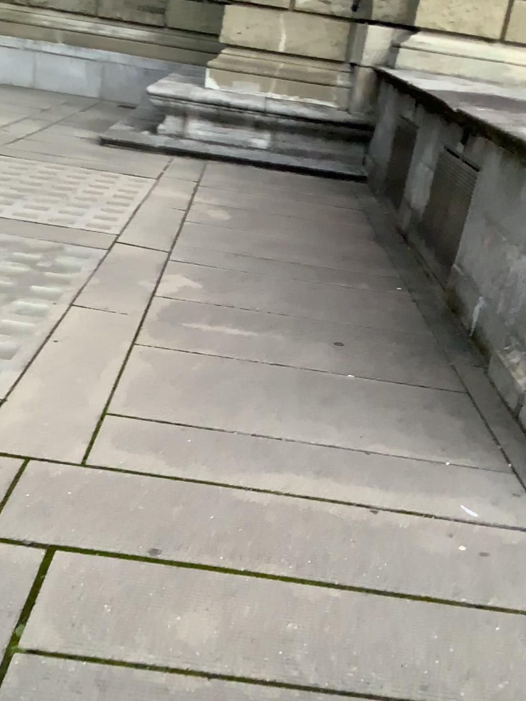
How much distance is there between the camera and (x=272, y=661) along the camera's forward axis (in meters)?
1.98

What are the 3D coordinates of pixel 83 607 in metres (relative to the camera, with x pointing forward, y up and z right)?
(2.04, -0.69, -0.49)

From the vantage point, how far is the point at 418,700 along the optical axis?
1.95m

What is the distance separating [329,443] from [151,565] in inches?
42.8

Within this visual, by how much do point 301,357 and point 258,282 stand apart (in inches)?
45.2

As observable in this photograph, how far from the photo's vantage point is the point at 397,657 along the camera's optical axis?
2.07 m

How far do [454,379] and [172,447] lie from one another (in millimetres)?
1737

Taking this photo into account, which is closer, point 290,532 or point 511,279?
point 290,532

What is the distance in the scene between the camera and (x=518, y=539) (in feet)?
8.76

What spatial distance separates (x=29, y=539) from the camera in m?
2.25

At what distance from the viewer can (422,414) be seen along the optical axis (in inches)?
138

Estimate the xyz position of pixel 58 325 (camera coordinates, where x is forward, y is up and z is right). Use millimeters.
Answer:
(3745, 124, -1023)

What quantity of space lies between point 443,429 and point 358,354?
0.78 meters

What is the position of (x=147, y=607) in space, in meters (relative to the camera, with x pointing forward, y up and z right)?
(2.08, -0.71, -0.32)

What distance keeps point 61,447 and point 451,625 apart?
4.75ft

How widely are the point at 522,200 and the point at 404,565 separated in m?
2.35

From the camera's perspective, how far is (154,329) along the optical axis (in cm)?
391

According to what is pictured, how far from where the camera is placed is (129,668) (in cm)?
188

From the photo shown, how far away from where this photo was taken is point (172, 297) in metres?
4.39
